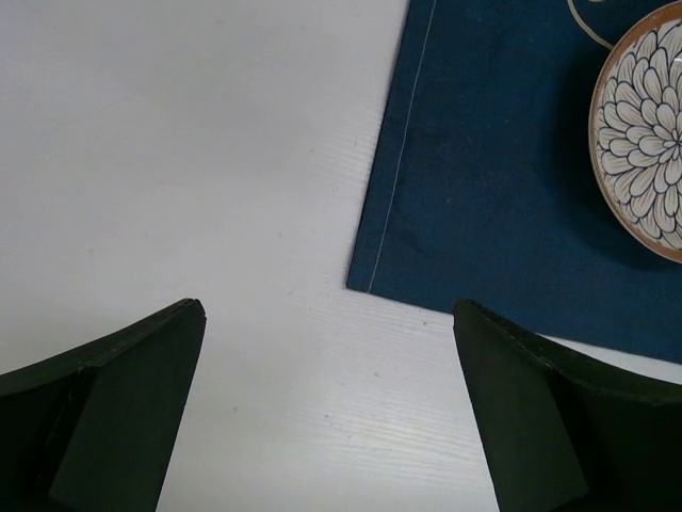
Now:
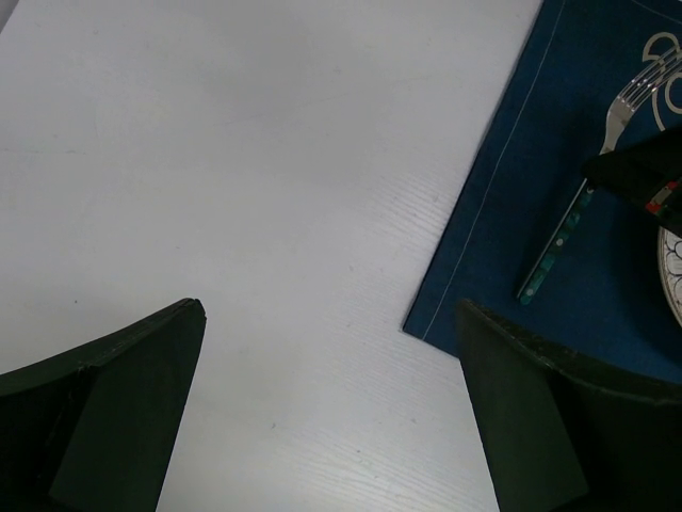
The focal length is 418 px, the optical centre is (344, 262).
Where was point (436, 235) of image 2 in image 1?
[362, 181]
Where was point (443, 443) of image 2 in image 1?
[410, 389]
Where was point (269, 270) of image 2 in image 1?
[194, 254]
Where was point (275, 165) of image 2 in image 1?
[175, 141]
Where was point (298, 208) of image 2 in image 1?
[211, 182]
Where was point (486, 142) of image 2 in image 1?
[397, 71]
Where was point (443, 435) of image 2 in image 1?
[409, 382]
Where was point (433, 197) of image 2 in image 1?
[351, 142]
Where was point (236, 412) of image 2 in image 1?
[193, 404]
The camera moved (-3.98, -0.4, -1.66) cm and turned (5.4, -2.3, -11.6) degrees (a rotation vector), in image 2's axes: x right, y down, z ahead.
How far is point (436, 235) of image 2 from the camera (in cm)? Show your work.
Match in image 1: (362, 181)
Lens distortion: small
Corrected for the turn = (362, 181) rotated by (-5.4, 2.3, 11.6) degrees = (390, 228)
Shift in x = 390 − 436 = -46 px
Pixels from centre = 390 − 344 = 46 px
Depth = (focal length × move right − pixels from centre × move ahead) / shift = (418 × (-3.98) − 46 × (-1.66)) / (-46) = (-1663.64 − (-76.36)) / (-46) = -1587.28 / (-46) = 34.5 cm
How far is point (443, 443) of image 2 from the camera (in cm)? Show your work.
Match in image 1: (410, 389)
Lens distortion: small
Corrected for the turn = (410, 389) rotated by (-5.4, 2.3, 11.6) degrees = (398, 447)
Shift in x = 398 − 443 = -45 px
Pixels from centre = 398 − 344 = 54 px
Depth = (focal length × move right − pixels from centre × move ahead) / shift = (418 × (-3.98) − 54 × (-1.66)) / (-45) = (-1663.64 − (-89.64)) / (-45) = -1574 / (-45) = 35.0 cm
